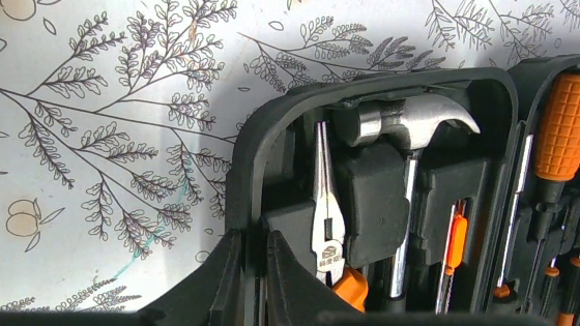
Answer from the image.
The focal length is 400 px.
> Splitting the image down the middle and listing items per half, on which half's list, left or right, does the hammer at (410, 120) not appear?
Left.
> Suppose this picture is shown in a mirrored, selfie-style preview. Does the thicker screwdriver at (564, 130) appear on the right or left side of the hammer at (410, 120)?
Left.
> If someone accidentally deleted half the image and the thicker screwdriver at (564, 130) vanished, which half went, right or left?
Right.
